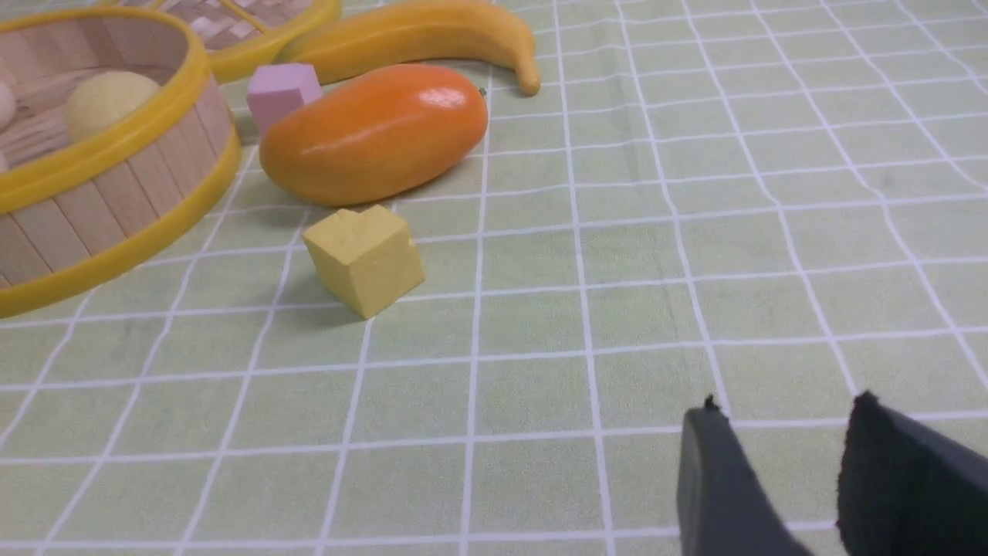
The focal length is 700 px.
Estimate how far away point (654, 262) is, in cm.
32.9
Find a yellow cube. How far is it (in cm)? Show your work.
Pixel: (361, 245)
Endpoints: (339, 210), (392, 302)
Span in pixels = √((392 − 339)² + (302 − 210)²) = 106 px
Actual span ≈ 4.9 cm
Depth = focal length × actual span ÷ span in pixels = 700 × 4.9 ÷ 106 = 32.4 cm
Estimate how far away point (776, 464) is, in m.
0.25
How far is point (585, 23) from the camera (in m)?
0.52
